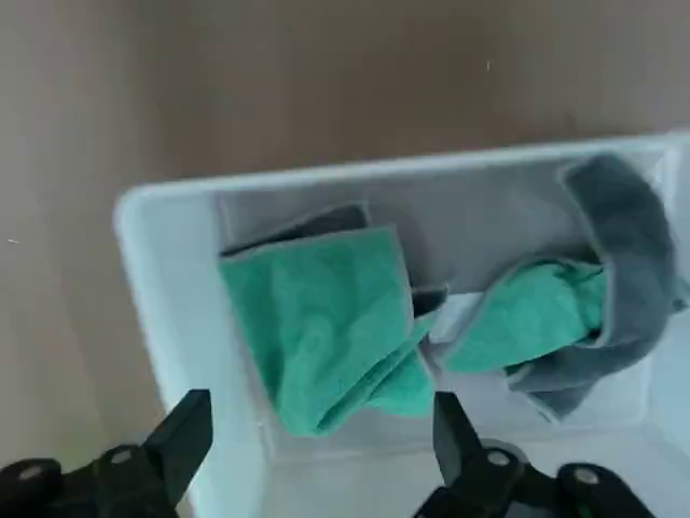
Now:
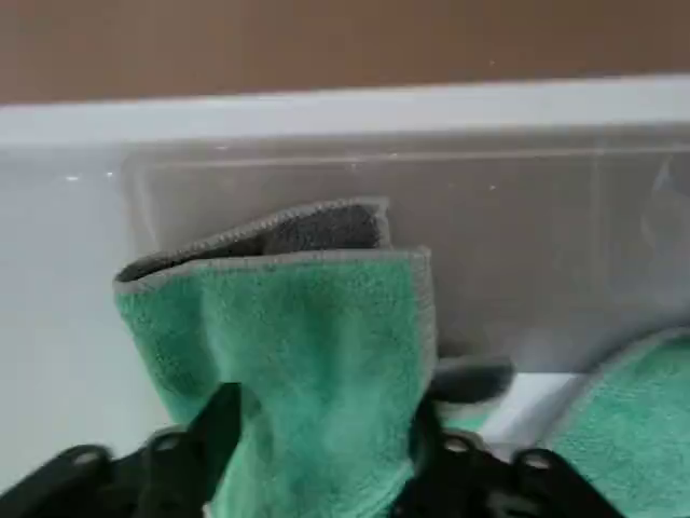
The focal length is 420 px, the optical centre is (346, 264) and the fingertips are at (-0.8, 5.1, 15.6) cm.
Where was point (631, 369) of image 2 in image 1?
[506, 284]
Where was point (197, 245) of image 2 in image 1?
[259, 236]
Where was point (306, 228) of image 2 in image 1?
[325, 220]
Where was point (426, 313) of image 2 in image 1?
[398, 261]
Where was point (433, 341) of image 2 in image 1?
[406, 276]
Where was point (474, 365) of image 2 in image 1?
[425, 288]
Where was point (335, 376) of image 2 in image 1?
[352, 302]
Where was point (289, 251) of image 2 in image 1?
[317, 234]
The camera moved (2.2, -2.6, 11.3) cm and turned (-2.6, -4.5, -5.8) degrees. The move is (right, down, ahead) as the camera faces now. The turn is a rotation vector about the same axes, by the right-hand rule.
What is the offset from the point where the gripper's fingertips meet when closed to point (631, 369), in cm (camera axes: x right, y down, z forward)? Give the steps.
Match in image 1: (506, 284)
Lens distortion: small
Corrected for the turn = (506, 284) rotated by (2.6, 4.5, 5.8) degrees = (543, 284)
Shift in x = 543 - 631 = -88 px
Pixels from centre = 543 - 346 = 197 px
Depth = (focal length * move right - pixels from centre * move ahead) / shift = (420 * 2.2 - 197 * 11.3) / (-88) = (924 - 2226.1) / (-88) = -1302.1 / (-88) = 14.8 cm
Right of the camera = (x - centre x) * depth / focal length = (631 - 346) * 14.8 / 420 = 10.0 cm
Down from the camera = (y - centre y) * depth / focal length = (369 - 264) * 14.8 / 420 = 3.7 cm
From the fingertips = (right, down, depth) - fingertips = (10.0, 3.7, 14.8) - (-0.8, 5.1, 15.6) = (10.8, -1.4, -0.8) cm
Would closing now pinch that exact spot? no
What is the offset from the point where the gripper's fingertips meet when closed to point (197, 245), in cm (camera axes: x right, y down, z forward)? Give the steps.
Match in image 1: (259, 236)
Lens distortion: small
Corrected for the turn = (259, 236) rotated by (2.6, 4.5, 5.8) degrees = (297, 210)
Shift in x = 297 - 197 = 100 px
Pixels from centre = 297 - 346 = -49 px
Depth = (focal length * move right - pixels from centre * move ahead) / shift = (420 * 2.2 - (-49) * 11.3) / 100 = (924 - (-553.7)) / 100 = 1477.7 / 100 = 14.8 cm
Right of the camera = (x - centre x) * depth / focal length = (197 - 346) * 14.8 / 420 = -5.3 cm
Down from the camera = (y - centre y) * depth / focal length = (245 - 264) * 14.8 / 420 = -0.7 cm
From the fingertips = (right, down, depth) - fingertips = (-5.3, -0.7, 14.8) - (-0.8, 5.1, 15.6) = (-4.5, -5.8, -0.8) cm
Would closing now pinch that exact spot? no
